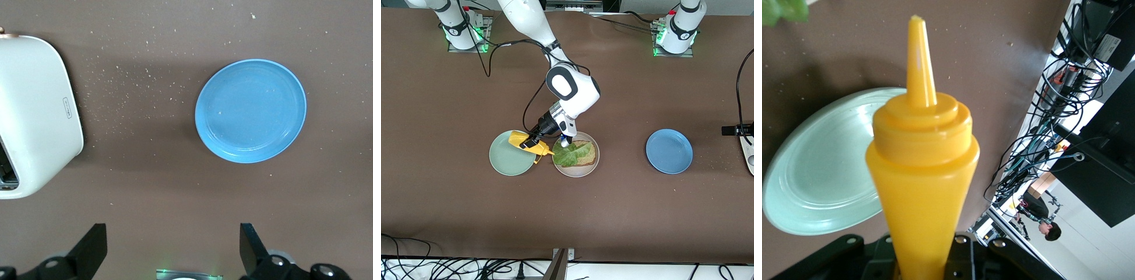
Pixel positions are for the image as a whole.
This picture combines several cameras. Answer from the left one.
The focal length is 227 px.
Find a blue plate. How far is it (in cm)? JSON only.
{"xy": [250, 111], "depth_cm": 42.2}
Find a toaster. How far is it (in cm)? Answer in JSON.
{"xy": [35, 117], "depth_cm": 32.1}
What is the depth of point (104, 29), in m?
0.377
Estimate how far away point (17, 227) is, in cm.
60.5
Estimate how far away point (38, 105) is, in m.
0.325
